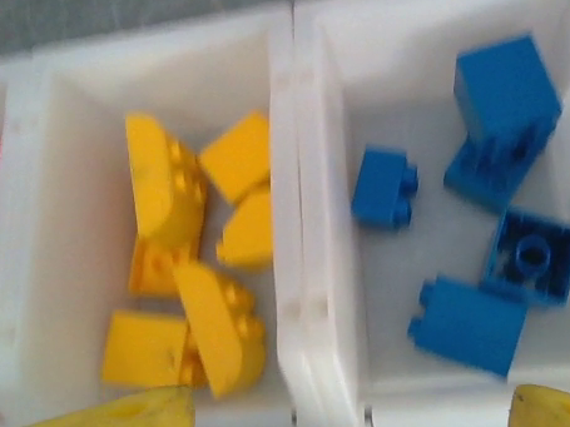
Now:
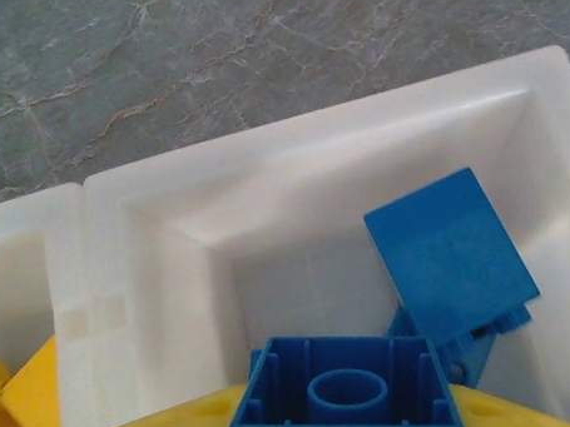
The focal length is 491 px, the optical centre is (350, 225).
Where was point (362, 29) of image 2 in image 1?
out of view
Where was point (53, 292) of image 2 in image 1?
[271, 64]
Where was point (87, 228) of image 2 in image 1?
[295, 31]
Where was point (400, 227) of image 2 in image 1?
[479, 65]
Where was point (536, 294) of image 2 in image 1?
[561, 112]
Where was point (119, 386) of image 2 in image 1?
[307, 114]
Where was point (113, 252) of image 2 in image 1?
[310, 44]
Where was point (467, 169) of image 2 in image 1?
[529, 35]
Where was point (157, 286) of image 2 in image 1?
[327, 75]
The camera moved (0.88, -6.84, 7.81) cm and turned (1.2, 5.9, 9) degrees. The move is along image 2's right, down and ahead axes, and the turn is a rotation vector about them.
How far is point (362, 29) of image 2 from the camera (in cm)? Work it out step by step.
Same point in image 1: out of view, so can't triangulate
Depth by eye ≈ 21.2 cm
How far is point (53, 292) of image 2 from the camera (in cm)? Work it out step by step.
Same point in image 1: (271, 64)
Lens distortion: small
Corrected for the turn = (271, 64) rotated by (-1.2, -5.9, -9) degrees = (195, 90)
Parallax in y = 90 - 292 = -202 px
Pixels from centre = 90 - 225 = -135 px
Depth = (focal length · move down - pixels from centre · move ahead) / parallax = (491 · (-6.84) - (-135) · 7.81) / (-202) = (-3358.44 - (-1054.35)) / (-202) = -2304.09 / (-202) = 11.4 cm
